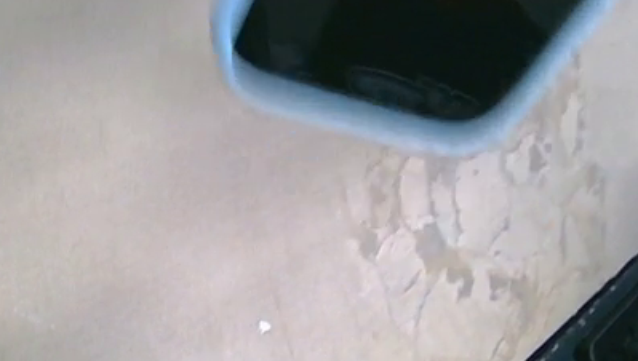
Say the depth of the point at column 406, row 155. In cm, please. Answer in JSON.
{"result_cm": 39.6}
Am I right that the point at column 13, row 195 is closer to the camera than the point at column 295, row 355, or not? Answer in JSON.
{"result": true}
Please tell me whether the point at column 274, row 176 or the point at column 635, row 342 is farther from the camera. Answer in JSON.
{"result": "point at column 635, row 342"}
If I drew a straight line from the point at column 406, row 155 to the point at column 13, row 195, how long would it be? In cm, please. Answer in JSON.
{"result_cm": 22.0}
